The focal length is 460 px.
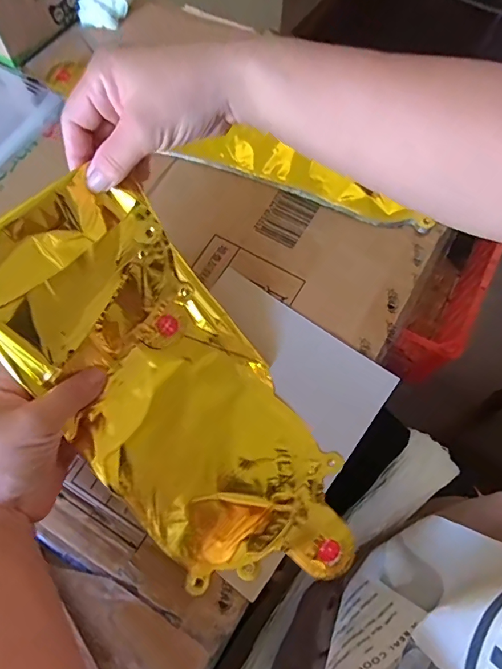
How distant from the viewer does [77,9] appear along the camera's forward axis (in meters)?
0.511

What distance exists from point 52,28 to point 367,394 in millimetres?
511

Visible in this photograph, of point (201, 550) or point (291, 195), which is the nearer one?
point (201, 550)

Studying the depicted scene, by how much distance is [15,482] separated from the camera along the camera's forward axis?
242 millimetres

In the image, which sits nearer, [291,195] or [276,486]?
[276,486]

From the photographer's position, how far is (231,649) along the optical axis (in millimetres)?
446

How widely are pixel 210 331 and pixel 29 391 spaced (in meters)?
0.129

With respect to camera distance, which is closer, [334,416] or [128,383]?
[128,383]

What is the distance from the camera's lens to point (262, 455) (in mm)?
333

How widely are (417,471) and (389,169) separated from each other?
1.202ft

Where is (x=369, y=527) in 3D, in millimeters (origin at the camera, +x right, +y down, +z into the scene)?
(122, 200, 473)

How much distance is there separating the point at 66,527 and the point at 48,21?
20.34 inches

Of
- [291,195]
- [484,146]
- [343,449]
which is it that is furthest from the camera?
[291,195]

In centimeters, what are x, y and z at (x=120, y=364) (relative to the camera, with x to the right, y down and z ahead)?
(-9.0, 2.1, 31.1)

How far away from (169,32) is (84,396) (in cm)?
46.1

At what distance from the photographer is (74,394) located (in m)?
0.280

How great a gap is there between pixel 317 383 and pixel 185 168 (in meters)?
0.233

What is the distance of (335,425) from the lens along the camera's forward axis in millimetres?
366

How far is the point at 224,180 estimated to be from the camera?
0.432 m

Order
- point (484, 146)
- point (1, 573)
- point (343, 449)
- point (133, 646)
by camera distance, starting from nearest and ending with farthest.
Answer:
point (1, 573), point (484, 146), point (133, 646), point (343, 449)

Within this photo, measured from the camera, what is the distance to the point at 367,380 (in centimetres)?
36.5

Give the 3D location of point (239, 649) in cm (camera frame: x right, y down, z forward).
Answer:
(-1.2, 31.6, 44.6)

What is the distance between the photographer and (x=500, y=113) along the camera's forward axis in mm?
255
